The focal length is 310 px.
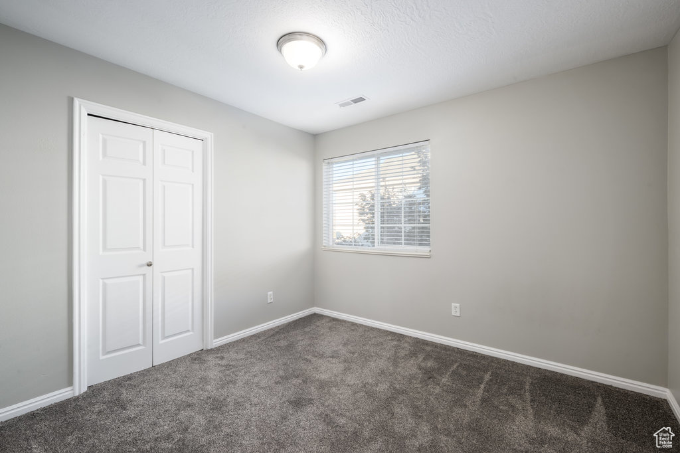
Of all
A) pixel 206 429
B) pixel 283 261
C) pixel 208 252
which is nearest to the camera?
pixel 206 429

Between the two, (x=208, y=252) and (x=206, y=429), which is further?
(x=208, y=252)

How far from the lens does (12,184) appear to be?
2.04m

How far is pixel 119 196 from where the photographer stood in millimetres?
2541

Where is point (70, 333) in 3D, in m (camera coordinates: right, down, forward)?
(-1.99, 0.79, 2.27)

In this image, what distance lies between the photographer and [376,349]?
3.10 meters

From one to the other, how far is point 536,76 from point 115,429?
409cm

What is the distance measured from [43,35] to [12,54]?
0.77ft

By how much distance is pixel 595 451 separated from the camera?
1693 millimetres

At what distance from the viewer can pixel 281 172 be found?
390cm

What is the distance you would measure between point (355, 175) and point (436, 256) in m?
1.49

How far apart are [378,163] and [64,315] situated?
3.27m

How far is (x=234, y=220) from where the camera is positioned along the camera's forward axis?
3361 millimetres

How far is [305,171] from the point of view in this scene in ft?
14.0

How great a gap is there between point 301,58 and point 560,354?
3127 millimetres

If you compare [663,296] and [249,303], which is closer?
[663,296]

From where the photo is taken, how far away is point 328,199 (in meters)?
4.32

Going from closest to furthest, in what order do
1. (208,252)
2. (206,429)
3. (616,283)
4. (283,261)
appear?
1. (206,429)
2. (616,283)
3. (208,252)
4. (283,261)

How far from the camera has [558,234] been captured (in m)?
2.59

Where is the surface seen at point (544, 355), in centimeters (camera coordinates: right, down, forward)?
(177, 111, 265)

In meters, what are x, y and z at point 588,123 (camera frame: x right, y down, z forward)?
(2.00, -0.83, 2.47)

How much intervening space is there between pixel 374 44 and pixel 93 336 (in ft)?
10.1

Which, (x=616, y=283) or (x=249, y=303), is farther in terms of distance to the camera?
(x=249, y=303)
